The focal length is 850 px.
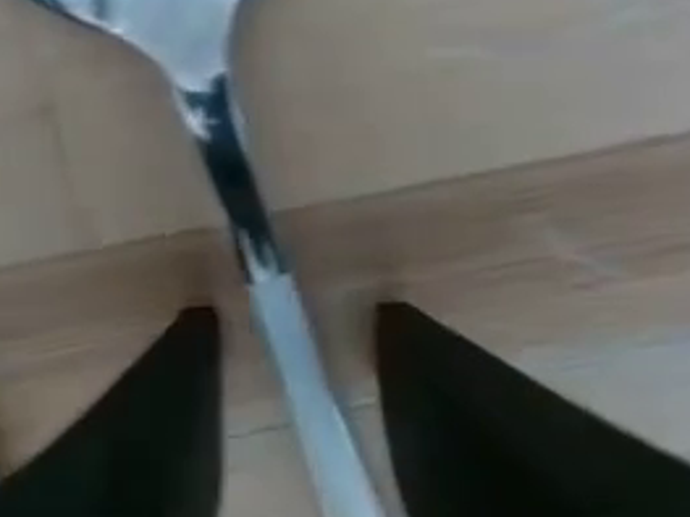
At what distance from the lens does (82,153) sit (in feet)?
0.30

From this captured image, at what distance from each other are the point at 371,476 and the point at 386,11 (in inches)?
2.38

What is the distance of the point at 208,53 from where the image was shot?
0.280 feet

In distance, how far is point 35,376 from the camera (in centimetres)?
10.6

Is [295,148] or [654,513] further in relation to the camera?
[295,148]

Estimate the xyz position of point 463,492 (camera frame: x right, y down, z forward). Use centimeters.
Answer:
(1.0, 2.1, 8.2)

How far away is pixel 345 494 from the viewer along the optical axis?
113 mm

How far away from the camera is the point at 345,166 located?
3.86 inches

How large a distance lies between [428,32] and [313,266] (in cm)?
3.0

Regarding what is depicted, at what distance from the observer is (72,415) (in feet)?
0.35

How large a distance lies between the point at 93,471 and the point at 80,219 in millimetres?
40

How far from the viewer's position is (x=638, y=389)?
0.377 feet

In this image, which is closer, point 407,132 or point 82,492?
point 82,492

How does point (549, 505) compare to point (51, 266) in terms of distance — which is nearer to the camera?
point (549, 505)

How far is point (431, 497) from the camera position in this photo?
3.54 inches

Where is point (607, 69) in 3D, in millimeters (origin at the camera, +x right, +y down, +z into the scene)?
(28, -21, 97)

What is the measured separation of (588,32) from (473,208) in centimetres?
2.3

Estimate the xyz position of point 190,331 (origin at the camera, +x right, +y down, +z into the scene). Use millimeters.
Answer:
(-17, 8, 94)

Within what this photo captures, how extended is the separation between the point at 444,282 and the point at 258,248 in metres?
0.02

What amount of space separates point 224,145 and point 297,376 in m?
0.03

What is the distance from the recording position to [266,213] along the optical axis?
0.10m
